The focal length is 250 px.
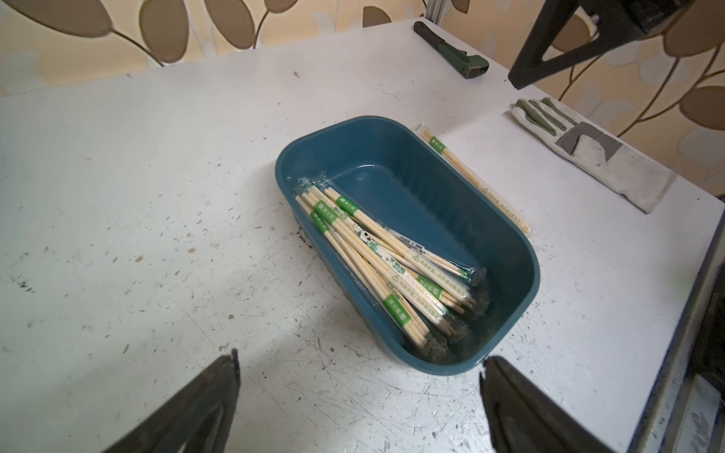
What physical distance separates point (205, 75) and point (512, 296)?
1.734 feet

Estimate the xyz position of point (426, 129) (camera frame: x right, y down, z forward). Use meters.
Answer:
(0.106, -0.145, 0.415)

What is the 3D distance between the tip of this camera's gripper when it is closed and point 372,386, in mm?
139

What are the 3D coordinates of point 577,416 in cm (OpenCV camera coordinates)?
(18.6, 15.6, 21.8)

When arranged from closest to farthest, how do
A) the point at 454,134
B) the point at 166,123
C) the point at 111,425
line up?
the point at 111,425 → the point at 166,123 → the point at 454,134

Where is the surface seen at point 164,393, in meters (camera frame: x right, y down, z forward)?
(-0.150, 0.120, 0.192)

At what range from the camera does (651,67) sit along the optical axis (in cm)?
44.4

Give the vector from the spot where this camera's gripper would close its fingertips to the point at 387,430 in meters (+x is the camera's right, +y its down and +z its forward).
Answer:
(0.020, 0.099, 0.102)

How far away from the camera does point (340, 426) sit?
0.638ft

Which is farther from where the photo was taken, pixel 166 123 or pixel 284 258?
pixel 166 123

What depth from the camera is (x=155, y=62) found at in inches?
17.01

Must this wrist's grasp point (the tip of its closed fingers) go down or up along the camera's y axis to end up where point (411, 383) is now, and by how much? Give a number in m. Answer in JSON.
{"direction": "down", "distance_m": 0.077}

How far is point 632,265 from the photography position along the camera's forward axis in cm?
31.7

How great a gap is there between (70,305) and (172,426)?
0.252 metres

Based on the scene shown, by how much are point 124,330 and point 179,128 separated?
251 millimetres

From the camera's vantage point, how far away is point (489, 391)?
0.301ft

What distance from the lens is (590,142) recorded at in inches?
16.80

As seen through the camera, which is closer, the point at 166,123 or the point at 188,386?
the point at 188,386

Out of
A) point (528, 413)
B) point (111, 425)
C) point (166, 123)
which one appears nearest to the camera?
point (528, 413)

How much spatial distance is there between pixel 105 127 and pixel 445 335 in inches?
18.74

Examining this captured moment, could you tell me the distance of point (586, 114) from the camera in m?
0.539

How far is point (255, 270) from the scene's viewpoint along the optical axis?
25.2 centimetres

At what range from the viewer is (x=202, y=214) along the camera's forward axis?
27.8 centimetres

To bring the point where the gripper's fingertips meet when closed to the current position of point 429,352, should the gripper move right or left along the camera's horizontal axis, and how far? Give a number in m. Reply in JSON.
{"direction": "right", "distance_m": 0.058}

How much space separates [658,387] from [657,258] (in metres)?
0.173

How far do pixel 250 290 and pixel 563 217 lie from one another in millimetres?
402

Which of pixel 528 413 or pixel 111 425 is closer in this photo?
pixel 528 413
